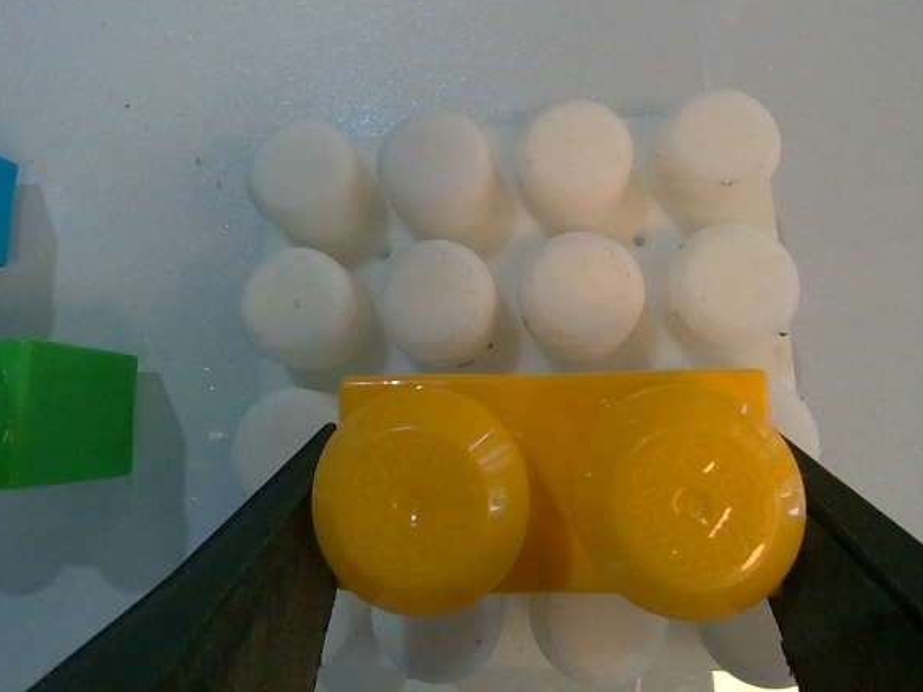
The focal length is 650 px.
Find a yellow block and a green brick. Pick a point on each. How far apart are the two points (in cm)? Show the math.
Yellow block: at (552, 491), depth ~ 8.4 cm
Green brick: at (52, 414), depth ~ 13.7 cm
Difference across the image ~ 10.1 cm
Depth difference = 13.7 - 8.4 = 5.3 cm
Distance = sqrt(difference across the image**2 + depth difference**2) = sqrt(10.1**2 + 5.3**2) = 11.4 cm
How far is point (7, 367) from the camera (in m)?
0.130
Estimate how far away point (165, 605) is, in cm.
6.3
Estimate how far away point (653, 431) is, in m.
0.071
